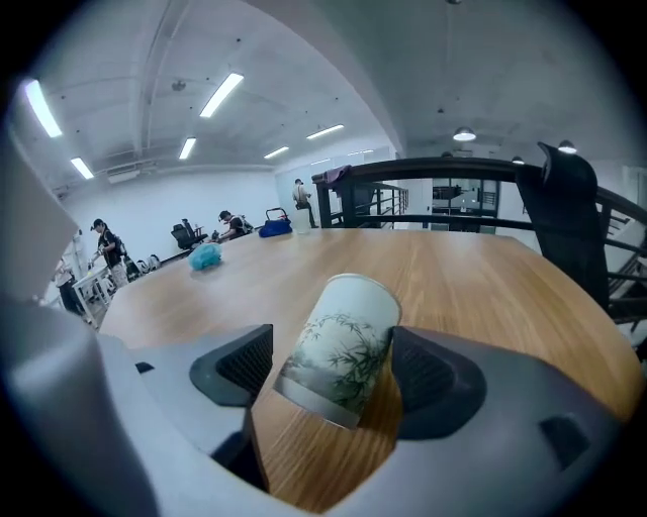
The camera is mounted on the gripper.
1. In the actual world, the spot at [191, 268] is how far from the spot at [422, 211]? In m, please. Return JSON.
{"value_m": 7.77}
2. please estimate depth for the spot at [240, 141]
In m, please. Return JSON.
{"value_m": 4.53}
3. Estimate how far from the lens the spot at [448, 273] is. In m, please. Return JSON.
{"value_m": 0.22}
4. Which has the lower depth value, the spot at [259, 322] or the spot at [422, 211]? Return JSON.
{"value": "spot at [259, 322]"}
